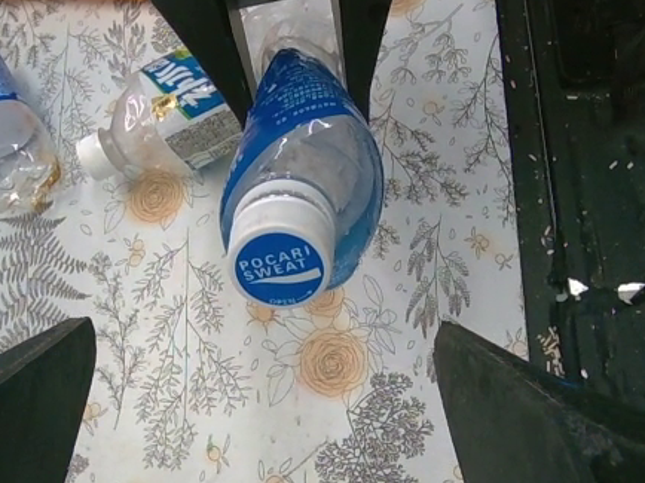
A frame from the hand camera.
To get to the white bottle cap seen at column 280, row 251, what vertical direction in the photo does the labelled bottle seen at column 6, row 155 need to move in?
A) down B) up
A)
Does the gripper overshoot the labelled bottle with its fingertips when it advances 100mm in its pointing direction?
A) No B) Yes
A)
Toward the labelled bottle: must the white bottle cap seen at column 280, row 251 shift left or right in the frame?
A) right B) left
B)
Toward the labelled bottle: does the white bottle cap seen at column 280, row 251 go closer to the camera or farther from the camera?
A) farther B) closer
A)
